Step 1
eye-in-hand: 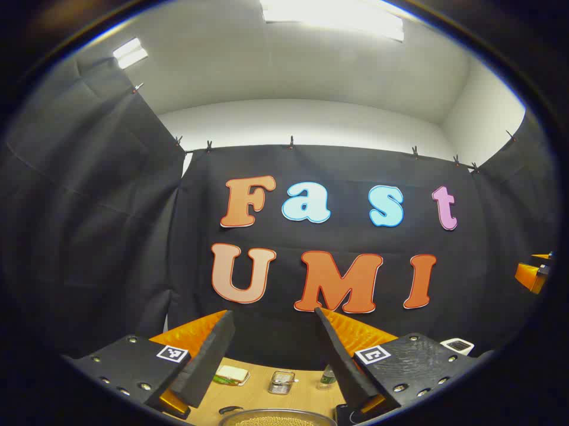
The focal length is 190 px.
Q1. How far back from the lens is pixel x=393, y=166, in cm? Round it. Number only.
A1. 89

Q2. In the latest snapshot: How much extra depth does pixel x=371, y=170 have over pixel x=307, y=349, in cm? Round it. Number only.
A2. 30

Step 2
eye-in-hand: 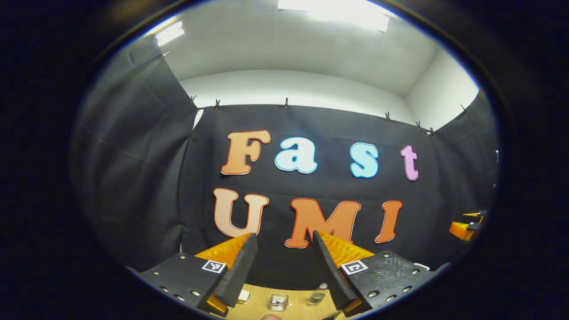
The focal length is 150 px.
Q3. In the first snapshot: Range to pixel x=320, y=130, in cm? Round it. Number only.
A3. 159

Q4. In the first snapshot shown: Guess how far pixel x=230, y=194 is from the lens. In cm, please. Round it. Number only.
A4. 93

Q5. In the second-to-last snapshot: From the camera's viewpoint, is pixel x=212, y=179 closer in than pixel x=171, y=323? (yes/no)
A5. No.

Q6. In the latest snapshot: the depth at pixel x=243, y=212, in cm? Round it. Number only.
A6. 40

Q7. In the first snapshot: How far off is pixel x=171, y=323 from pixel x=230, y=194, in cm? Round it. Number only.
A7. 81

